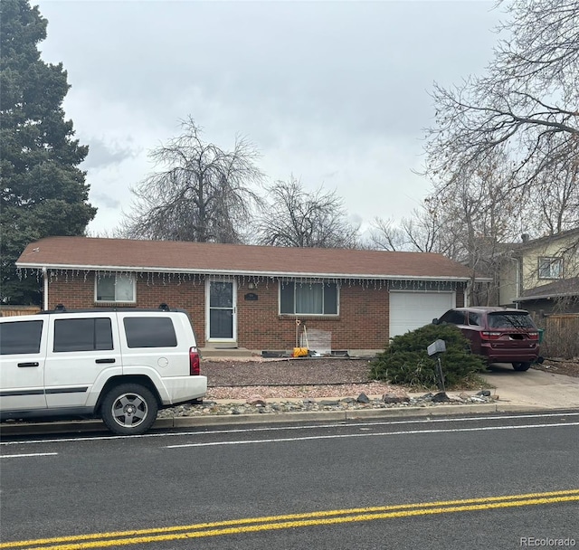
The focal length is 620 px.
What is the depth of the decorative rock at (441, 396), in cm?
1212.5
